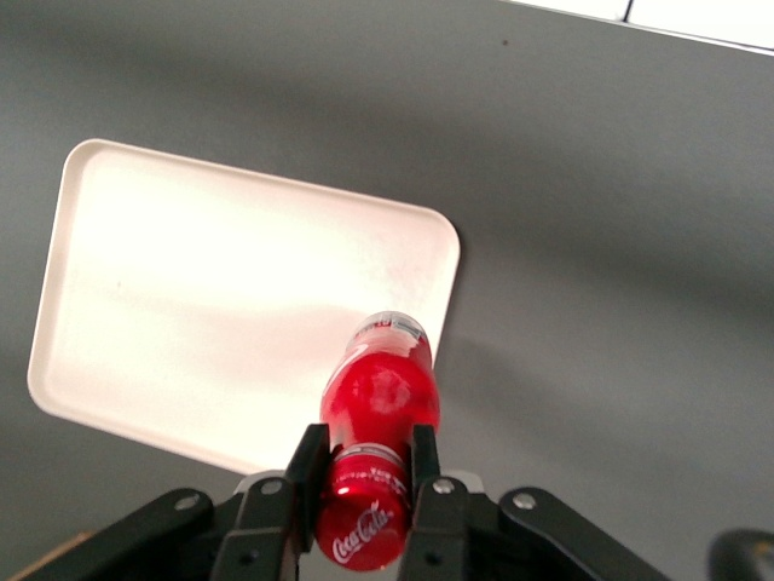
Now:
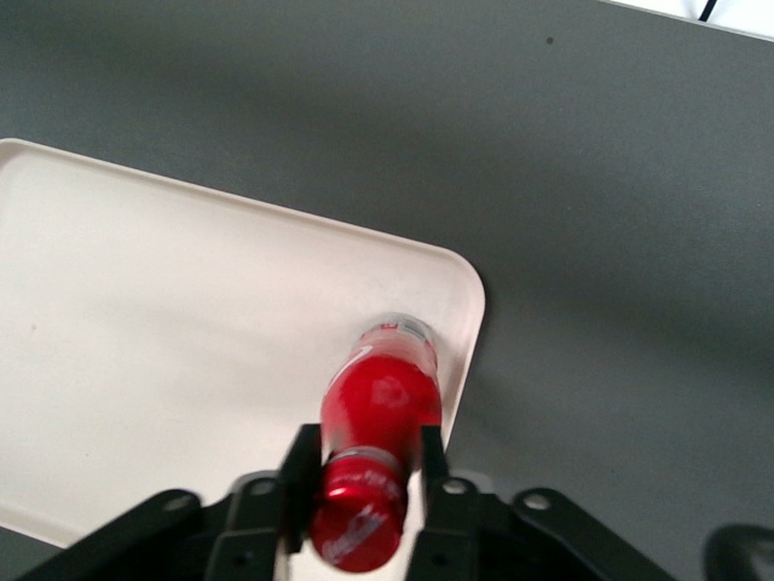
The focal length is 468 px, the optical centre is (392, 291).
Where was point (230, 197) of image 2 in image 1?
[262, 177]
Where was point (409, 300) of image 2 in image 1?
[402, 250]
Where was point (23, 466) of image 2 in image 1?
[118, 387]
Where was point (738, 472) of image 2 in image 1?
[655, 371]
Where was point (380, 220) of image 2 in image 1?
[378, 190]
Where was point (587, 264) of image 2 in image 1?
[537, 216]
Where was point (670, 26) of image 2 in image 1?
[599, 26]
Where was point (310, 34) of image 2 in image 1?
[318, 46]
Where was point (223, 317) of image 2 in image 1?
[261, 269]
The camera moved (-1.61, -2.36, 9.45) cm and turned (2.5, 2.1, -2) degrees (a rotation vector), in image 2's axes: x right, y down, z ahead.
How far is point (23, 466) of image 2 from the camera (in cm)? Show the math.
Same point in image 1: (118, 387)
Lens distortion: small
With the camera's turn undone = (118, 387) rotated by (-2.5, -2.1, 2) degrees = (88, 401)
Disparity in x = 88 - 23 = 65 px
Pixels from centre = 88 - 392 = -304 px
Depth = (focal length × move right - pixels from centre × move ahead) / disparity = (468 × (-1.61) - (-304) × 9.45) / 65 = (-753.48 - (-2872.8)) / 65 = 2119.32 / 65 = 32.6 cm
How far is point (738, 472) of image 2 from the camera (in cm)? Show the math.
Same point in image 1: (655, 371)
Lens distortion: small
With the camera's turn undone = (655, 371) rotated by (-2.5, -2.1, 2) degrees = (632, 399)
Disparity in x = 632 - 738 = -106 px
Pixels from centre = 632 - 392 = 240 px
Depth = (focal length × move right - pixels from centre × move ahead) / disparity = (468 × (-1.61) - 240 × 9.45) / (-106) = (-753.48 - 2268) / (-106) = -3021.48 / (-106) = 28.5 cm
